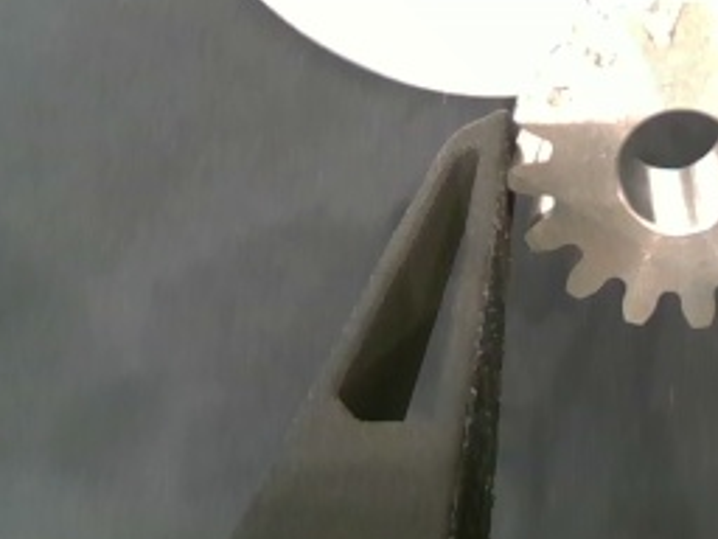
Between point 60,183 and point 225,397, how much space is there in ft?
0.200

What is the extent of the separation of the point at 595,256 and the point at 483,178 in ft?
0.059

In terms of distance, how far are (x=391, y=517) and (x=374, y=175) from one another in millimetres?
136

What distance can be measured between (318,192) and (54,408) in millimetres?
87

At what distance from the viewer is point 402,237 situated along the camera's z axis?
0.097m

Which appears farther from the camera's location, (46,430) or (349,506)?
(46,430)

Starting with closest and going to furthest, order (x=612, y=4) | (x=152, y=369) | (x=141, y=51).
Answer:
(x=612, y=4) < (x=141, y=51) < (x=152, y=369)

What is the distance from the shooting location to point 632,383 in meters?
0.197

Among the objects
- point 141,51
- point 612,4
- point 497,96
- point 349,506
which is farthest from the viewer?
point 141,51

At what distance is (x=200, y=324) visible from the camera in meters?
0.226

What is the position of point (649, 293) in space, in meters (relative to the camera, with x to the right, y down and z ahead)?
(0.036, 0.003, 0.109)

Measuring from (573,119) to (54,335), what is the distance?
0.551ft

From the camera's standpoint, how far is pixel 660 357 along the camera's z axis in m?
0.194

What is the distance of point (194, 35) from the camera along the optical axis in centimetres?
20.6

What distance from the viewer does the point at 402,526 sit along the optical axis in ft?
0.232

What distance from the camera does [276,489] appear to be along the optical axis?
7.6 centimetres

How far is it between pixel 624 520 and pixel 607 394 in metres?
0.032

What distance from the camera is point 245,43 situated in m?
0.202

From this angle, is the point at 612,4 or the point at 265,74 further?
the point at 265,74

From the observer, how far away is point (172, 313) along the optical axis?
227mm

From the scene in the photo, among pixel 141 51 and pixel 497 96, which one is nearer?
pixel 497 96

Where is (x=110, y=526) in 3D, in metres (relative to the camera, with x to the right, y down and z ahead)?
(-0.058, 0.062, 0.250)

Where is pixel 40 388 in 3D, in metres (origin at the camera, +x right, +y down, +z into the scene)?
(-0.073, 0.027, 0.244)
